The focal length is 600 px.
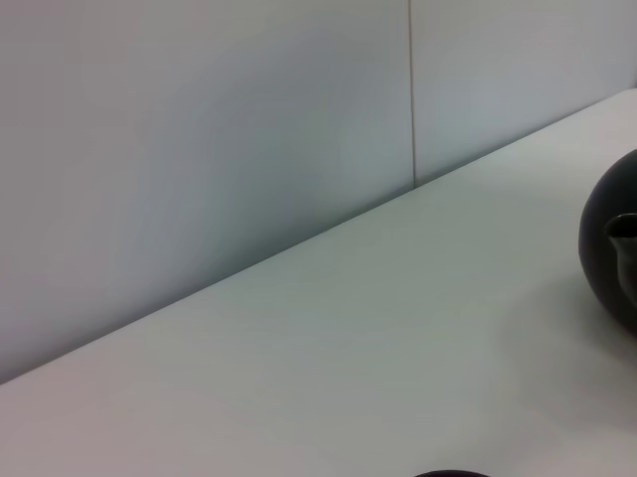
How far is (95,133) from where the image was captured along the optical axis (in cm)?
34.7

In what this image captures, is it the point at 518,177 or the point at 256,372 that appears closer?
the point at 256,372

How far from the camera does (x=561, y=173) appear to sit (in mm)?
512

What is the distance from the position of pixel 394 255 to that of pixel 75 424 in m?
0.220

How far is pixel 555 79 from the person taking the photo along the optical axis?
0.633m

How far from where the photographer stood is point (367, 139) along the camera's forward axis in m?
0.486

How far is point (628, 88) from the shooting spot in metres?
0.743

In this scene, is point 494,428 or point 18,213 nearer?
point 494,428

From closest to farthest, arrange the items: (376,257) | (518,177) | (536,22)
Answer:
(376,257), (518,177), (536,22)

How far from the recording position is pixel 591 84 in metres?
0.683

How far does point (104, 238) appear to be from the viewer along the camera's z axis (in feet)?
1.208

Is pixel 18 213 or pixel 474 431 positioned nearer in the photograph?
pixel 474 431

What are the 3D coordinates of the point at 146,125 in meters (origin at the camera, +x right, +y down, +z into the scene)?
(-0.099, -0.069, 0.365)

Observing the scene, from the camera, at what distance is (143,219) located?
0.381 meters

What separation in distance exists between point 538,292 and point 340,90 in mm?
208

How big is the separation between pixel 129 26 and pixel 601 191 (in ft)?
0.866

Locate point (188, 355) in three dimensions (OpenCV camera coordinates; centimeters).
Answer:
(-6.7, 6.2, 33.1)

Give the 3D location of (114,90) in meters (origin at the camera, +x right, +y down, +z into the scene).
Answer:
(-0.112, -0.086, 0.347)

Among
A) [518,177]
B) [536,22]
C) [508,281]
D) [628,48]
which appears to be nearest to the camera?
[508,281]

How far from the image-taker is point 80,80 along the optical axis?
0.334 meters

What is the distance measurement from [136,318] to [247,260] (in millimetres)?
88

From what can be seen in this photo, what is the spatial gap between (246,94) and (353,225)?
12.9 cm

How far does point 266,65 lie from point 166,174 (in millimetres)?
100
